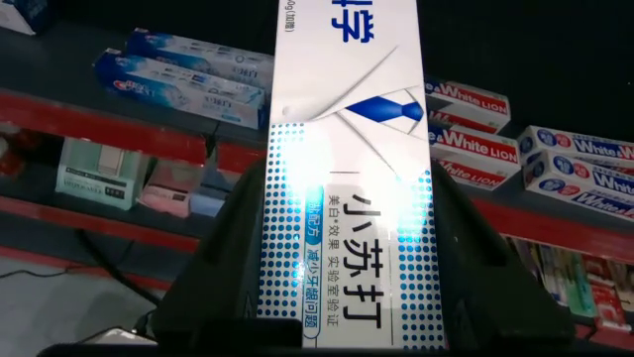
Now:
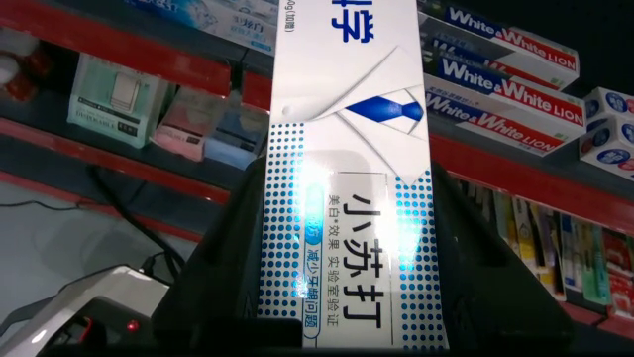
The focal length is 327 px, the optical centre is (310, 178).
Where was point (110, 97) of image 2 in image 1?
[97, 165]
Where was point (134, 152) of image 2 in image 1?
[121, 214]
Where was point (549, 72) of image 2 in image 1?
[485, 117]
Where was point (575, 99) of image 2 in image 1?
[508, 140]
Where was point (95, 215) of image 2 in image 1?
[85, 278]
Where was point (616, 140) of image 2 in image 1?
[549, 171]
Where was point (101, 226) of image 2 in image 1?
[92, 289]
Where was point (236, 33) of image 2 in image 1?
[208, 109]
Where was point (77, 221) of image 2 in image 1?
[67, 286]
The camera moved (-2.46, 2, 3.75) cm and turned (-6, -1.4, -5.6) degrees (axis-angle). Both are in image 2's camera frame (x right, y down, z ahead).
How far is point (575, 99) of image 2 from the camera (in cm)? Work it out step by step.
Match in image 1: (508, 140)
Lens distortion: too large to triangulate
Depth ≈ 32.7 cm
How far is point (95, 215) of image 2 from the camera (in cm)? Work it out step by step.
Match in image 1: (85, 278)
Lens distortion: small
Without the rotation = (85, 278) rotated by (6, 1.4, 5.6) degrees = (95, 219)
Parallax in y = 219 - 215 = 4 px, too small to triangulate
Depth ≈ 112.2 cm
